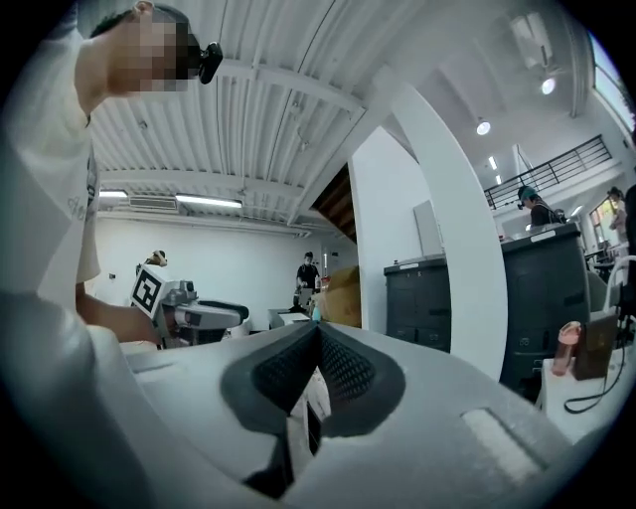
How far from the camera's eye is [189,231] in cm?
294.1

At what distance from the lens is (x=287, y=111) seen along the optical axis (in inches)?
49.29

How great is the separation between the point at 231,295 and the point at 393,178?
3849 mm

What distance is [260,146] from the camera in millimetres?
1692

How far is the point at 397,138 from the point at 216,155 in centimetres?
332.5

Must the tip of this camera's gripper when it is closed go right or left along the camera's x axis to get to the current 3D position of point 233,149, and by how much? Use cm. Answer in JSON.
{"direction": "left", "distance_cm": 113.5}

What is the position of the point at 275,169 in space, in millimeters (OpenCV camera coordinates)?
(-654, -1238, 2142)

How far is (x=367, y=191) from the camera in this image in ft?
5.00

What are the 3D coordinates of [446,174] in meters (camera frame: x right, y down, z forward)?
(0.557, -0.321, 0.490)

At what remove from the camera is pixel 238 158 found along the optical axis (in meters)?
1.82

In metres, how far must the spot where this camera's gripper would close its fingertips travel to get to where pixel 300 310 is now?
2.02

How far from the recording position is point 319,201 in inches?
107.54

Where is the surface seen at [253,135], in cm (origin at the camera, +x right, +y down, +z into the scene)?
(-77.6, -137.7, 149.4)

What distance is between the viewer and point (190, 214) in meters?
3.05

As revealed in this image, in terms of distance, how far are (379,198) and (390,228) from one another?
1.188ft

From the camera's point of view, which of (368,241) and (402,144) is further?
(402,144)

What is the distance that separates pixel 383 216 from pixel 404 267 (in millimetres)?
818

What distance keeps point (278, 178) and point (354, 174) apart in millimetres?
1366

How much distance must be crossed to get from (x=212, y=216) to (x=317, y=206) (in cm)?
259.7

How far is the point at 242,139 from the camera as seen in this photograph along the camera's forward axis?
1.53 m

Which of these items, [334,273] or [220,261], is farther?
[220,261]

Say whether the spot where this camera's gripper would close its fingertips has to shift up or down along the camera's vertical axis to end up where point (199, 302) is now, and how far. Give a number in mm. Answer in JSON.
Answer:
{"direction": "down", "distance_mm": 44}

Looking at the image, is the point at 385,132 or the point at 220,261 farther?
the point at 220,261

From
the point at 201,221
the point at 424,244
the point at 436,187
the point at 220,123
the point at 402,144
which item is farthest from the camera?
the point at 201,221

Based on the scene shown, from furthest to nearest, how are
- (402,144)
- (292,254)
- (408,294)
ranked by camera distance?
(292,254) > (402,144) > (408,294)

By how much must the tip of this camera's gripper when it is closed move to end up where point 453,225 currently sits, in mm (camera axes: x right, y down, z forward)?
(550, -147, 369)

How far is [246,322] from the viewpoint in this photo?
2755mm
